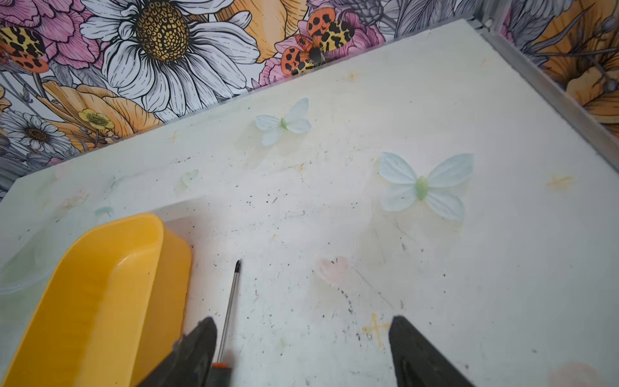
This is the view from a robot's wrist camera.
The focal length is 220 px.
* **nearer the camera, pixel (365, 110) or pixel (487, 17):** pixel (365, 110)
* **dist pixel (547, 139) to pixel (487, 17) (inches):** 11.2
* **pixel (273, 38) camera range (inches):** 16.7
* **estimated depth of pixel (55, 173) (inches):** 21.1
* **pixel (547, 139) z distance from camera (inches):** 9.3
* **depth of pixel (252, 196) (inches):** 12.4
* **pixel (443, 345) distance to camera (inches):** 7.1
